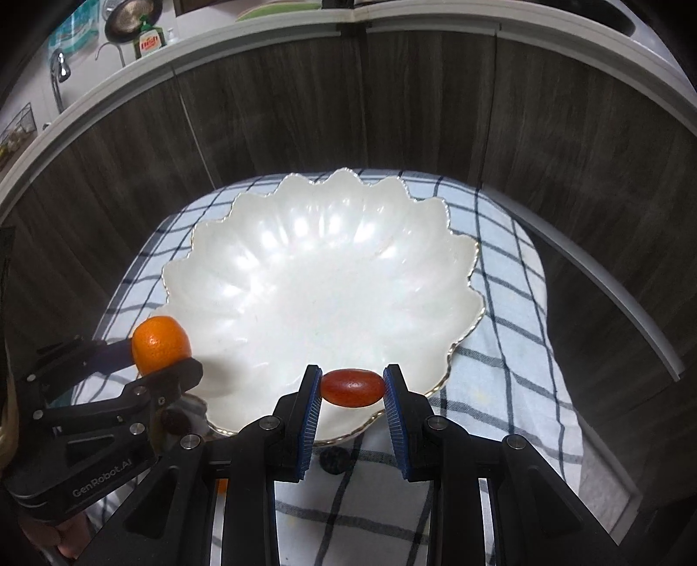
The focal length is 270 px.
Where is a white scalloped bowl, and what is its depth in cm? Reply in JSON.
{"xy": [323, 279], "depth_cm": 27.4}
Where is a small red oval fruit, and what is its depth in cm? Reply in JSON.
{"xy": [353, 388], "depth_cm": 11.1}
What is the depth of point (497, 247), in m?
0.278
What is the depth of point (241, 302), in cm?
26.3
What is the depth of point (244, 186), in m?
0.428
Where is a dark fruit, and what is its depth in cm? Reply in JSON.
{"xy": [334, 459], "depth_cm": 16.1}
